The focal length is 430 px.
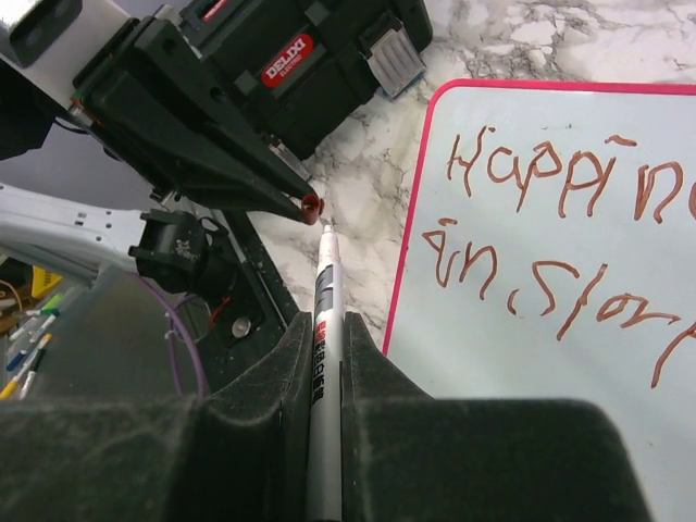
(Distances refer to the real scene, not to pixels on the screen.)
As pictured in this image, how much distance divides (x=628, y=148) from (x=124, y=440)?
0.315 meters

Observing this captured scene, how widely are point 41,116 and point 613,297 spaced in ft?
1.344

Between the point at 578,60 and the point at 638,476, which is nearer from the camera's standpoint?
the point at 638,476

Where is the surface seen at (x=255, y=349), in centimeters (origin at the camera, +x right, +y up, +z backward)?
(-12.2, -10.9, -54.2)

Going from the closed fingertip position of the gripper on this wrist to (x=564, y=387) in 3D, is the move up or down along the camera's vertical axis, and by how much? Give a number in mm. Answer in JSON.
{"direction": "down", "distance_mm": 70}

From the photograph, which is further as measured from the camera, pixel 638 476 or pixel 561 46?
pixel 561 46

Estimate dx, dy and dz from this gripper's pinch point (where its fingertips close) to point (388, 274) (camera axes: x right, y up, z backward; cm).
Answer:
(5.0, 0.7, -34.7)

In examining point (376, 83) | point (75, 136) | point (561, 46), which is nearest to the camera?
point (561, 46)

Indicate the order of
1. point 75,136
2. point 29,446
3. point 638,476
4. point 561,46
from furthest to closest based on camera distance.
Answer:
point 75,136 > point 561,46 > point 638,476 > point 29,446

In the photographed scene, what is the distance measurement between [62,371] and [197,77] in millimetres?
706

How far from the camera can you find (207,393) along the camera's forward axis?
0.550m

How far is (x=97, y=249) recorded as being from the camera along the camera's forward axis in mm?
476

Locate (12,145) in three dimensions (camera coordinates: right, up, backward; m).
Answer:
(-0.236, 0.083, -0.294)

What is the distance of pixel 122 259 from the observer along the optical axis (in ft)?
1.584

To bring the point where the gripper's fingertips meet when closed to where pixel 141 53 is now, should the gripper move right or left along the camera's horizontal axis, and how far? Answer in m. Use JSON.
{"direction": "left", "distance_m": 0.099}

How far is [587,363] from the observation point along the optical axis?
295 mm

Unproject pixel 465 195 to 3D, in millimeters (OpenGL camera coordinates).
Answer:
(92, 54, -340)

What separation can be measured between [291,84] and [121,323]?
47.5cm

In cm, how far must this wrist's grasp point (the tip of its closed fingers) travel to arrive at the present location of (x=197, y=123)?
15.6

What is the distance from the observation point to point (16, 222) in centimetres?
44.9

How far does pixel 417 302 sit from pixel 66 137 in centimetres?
62.4

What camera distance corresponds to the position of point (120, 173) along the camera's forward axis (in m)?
0.737

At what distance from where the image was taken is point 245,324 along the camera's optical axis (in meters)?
0.564

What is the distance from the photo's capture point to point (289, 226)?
0.609m

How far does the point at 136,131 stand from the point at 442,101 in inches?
9.17

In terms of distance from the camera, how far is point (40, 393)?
72.9 cm

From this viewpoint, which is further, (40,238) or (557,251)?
(40,238)
